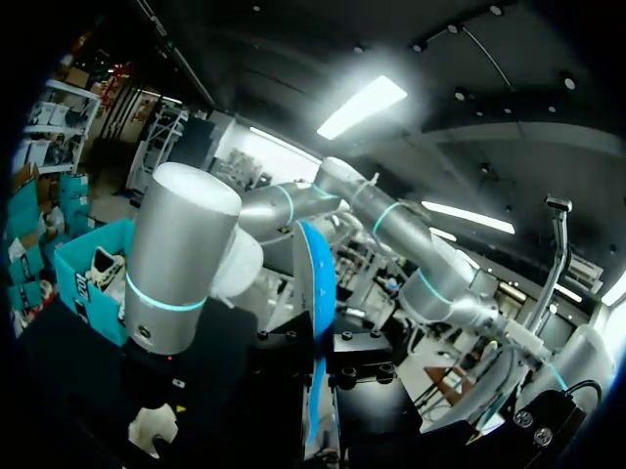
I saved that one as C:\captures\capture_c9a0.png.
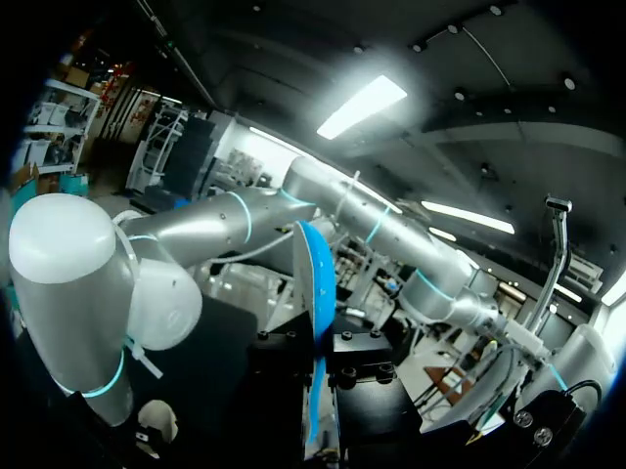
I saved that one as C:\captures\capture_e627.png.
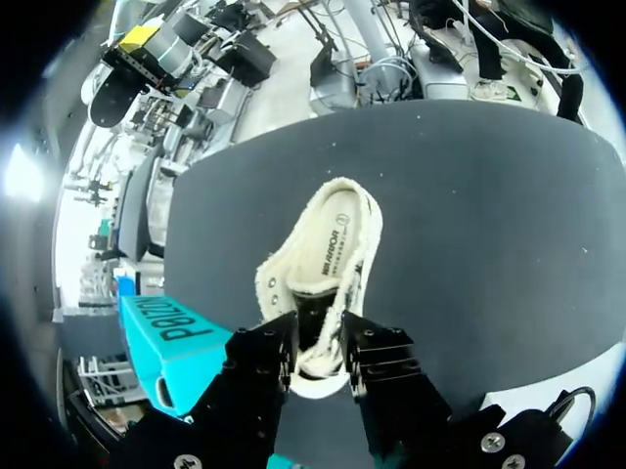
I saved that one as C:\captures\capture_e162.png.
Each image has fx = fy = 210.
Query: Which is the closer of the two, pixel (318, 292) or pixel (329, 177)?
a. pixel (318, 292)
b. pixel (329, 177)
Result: a.
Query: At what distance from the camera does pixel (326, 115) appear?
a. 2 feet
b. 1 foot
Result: b.
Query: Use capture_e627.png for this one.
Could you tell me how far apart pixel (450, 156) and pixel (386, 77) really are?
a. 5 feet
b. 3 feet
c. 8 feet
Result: c.
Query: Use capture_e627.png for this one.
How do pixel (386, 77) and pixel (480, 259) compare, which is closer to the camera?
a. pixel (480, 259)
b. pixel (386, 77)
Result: b.
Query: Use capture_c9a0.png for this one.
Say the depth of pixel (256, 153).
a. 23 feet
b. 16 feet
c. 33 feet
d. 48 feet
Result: b.
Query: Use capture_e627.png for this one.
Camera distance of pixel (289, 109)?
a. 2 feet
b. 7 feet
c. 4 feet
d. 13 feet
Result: d.
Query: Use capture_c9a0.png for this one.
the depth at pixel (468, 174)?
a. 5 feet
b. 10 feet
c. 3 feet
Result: b.
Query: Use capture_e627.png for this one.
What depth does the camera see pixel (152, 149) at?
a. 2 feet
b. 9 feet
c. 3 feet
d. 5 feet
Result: b.
